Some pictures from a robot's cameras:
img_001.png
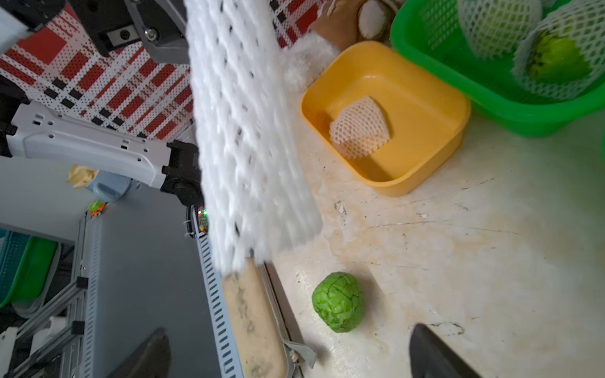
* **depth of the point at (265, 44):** 0.092 meters
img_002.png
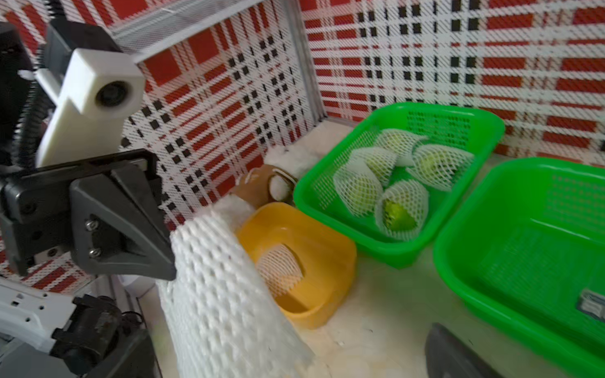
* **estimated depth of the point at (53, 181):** 0.157 meters
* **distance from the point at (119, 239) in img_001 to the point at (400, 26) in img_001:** 0.769 meters
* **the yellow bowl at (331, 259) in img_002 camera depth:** 0.519 meters
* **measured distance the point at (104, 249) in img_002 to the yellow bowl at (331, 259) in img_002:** 0.397 meters
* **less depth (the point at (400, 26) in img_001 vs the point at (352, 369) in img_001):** the point at (352, 369) in img_001
